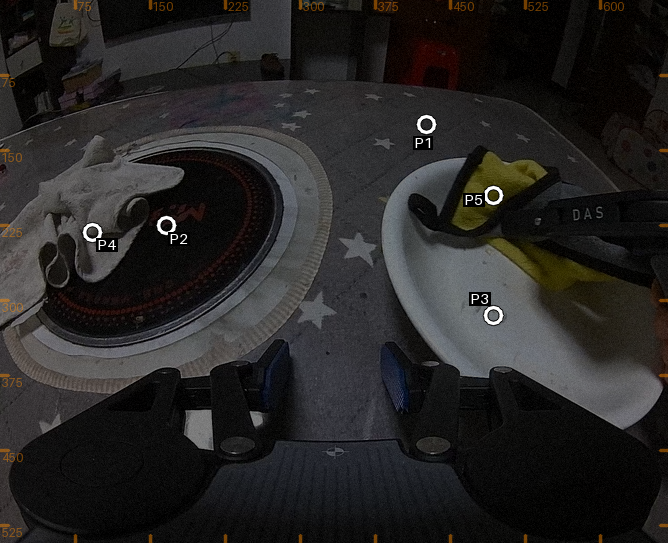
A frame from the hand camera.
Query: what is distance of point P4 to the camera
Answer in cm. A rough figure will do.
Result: It's roughly 22 centimeters from the lens.
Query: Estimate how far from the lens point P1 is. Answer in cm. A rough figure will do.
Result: It's about 38 centimeters away.
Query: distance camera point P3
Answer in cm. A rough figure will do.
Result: Maybe 19 centimeters.
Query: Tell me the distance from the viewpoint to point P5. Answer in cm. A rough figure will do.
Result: The camera is 22 centimeters from point P5.
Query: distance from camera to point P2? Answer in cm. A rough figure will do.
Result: Estimated at 24 centimeters.
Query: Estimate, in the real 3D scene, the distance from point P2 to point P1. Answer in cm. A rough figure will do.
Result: Roughly 32 centimeters in a straight line.
